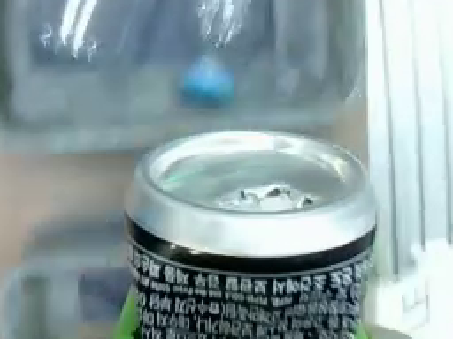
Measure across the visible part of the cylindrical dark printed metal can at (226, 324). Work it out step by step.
Actual size ≈ 3.9 cm
Opposite edges: (138, 324), (361, 324)
Apparent size = 361 - 138 = 223 px
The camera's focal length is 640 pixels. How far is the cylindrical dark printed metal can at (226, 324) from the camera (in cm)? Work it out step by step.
Distance = focal length · actual size / apparent size = 640 · 3.9 / 223 = 11.2 cm
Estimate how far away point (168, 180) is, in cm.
11.7
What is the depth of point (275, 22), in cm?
42.1
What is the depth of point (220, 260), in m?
0.100
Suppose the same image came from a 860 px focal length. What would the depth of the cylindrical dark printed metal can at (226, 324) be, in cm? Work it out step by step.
Distance = focal length · actual size / apparent size = 860 · 3.9 / 223 = 15.0 cm
